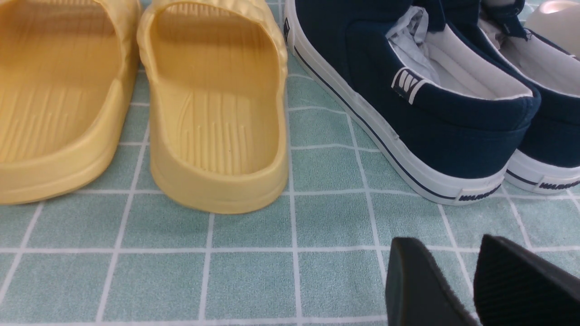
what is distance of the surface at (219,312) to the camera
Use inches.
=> Close to 9.8 inches.
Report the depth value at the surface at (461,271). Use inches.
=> Close to 11.2 inches.
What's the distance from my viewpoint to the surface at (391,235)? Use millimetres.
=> It's 296 millimetres away.
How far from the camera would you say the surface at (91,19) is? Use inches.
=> Estimated at 15.3 inches.
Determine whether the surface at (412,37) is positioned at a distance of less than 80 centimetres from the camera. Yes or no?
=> yes
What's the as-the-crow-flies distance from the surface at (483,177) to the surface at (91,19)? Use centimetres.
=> About 37.1 centimetres apart.
